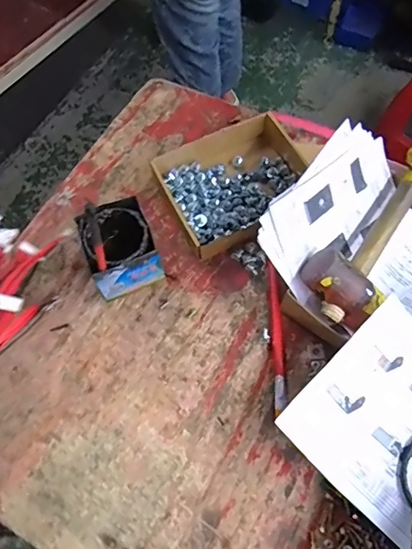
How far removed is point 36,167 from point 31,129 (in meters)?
0.197

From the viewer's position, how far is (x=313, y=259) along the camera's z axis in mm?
593

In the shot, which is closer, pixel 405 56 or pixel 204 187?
pixel 204 187

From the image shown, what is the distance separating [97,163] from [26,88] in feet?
3.479

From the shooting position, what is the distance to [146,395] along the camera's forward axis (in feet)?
2.019

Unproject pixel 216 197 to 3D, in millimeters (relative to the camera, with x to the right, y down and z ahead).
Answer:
(17, -122, 715)

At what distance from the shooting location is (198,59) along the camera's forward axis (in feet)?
4.111

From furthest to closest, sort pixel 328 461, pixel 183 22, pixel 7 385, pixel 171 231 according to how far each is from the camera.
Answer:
pixel 183 22, pixel 171 231, pixel 7 385, pixel 328 461

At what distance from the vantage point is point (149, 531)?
21.70 inches

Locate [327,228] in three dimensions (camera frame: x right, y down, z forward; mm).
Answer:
(164, -62, 611)

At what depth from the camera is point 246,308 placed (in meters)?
0.659

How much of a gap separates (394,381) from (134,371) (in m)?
0.331

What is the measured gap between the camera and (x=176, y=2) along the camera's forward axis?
1096 mm

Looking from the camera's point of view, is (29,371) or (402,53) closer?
(29,371)

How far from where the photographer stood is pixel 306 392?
0.518 m

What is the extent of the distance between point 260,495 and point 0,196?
1.378 metres

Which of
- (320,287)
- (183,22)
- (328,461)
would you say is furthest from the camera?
(183,22)

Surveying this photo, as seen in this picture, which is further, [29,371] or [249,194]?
[249,194]

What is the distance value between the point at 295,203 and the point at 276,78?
4.466 ft

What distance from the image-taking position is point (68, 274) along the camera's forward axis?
2.252 ft

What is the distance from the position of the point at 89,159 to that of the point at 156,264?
0.266 metres

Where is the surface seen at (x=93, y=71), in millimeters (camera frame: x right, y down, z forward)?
(-443, -801, 1756)

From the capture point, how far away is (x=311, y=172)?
572mm
